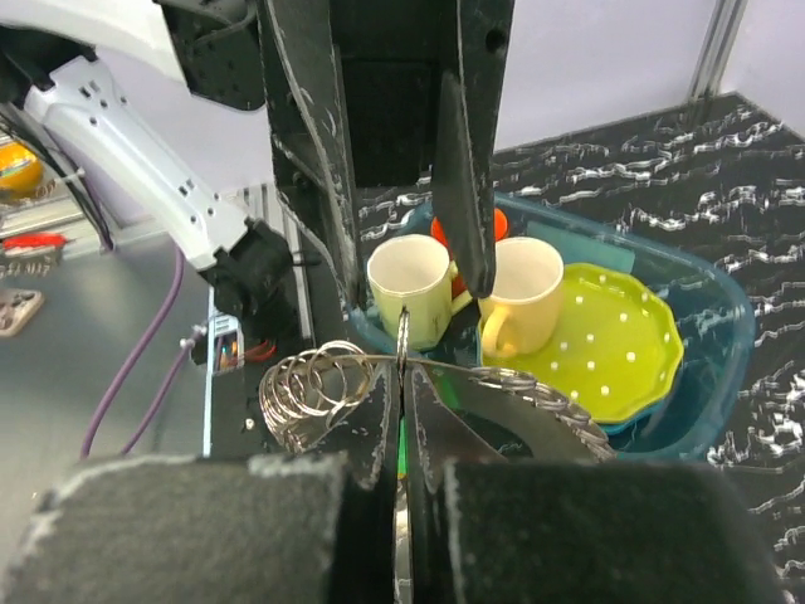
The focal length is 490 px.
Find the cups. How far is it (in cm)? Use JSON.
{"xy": [410, 283], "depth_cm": 50.0}
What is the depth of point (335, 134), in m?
0.145
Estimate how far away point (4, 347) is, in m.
0.654
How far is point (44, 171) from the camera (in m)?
0.908
